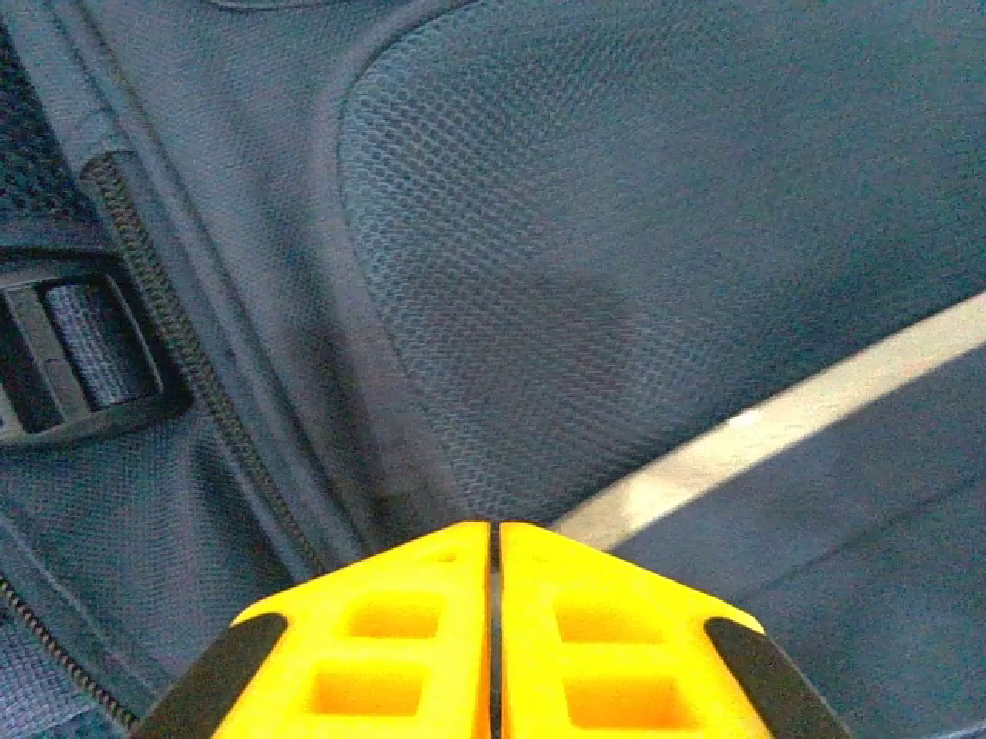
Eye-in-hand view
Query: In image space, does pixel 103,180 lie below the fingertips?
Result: No.
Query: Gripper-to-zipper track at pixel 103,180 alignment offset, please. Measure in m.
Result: Left 0.069 meters, then up 0.050 meters.
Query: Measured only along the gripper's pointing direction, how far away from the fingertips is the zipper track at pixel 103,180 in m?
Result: 0.036 meters.
